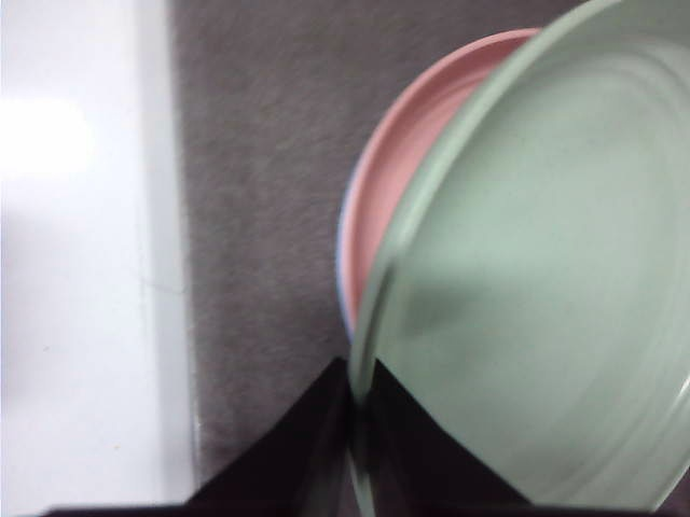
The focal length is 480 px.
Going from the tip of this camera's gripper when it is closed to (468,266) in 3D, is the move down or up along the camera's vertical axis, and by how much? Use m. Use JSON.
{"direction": "up", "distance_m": 0.027}

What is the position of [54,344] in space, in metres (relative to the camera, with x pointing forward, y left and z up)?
(0.205, 0.125, -0.037)

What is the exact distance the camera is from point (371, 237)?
215 millimetres

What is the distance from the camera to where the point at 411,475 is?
72 millimetres

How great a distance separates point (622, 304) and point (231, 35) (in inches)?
7.57

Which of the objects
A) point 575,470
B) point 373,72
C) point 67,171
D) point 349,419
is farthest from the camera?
point 373,72

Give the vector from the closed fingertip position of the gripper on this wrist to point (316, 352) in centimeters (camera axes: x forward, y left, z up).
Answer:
(11.2, 1.9, -1.7)

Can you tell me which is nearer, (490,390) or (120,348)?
(490,390)

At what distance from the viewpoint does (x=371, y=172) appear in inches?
8.04

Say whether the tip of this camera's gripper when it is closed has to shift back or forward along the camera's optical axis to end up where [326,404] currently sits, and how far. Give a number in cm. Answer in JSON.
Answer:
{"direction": "back", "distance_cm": 2.8}

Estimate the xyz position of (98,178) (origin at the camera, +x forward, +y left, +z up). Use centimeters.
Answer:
(20.6, 10.7, 3.3)

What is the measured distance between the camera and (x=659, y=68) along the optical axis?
0.429ft

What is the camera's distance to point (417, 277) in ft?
0.398

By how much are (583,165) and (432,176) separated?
0.064 meters

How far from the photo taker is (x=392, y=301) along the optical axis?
11.9 cm

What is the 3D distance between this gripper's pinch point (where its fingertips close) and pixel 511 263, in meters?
0.052

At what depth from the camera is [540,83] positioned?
0.115m

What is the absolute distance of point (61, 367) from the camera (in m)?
0.206

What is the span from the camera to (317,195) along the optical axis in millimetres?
232

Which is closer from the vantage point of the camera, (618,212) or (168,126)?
(618,212)

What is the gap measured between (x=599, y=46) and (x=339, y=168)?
13.4cm

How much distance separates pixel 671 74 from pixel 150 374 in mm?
220

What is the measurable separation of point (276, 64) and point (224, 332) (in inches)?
4.94

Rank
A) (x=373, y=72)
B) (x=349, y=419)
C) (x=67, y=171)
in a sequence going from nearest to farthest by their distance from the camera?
(x=349, y=419)
(x=67, y=171)
(x=373, y=72)

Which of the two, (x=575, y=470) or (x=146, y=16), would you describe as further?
(x=146, y=16)

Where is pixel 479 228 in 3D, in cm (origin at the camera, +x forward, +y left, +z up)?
(12.5, -3.2, 0.7)

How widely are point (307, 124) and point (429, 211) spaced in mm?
130
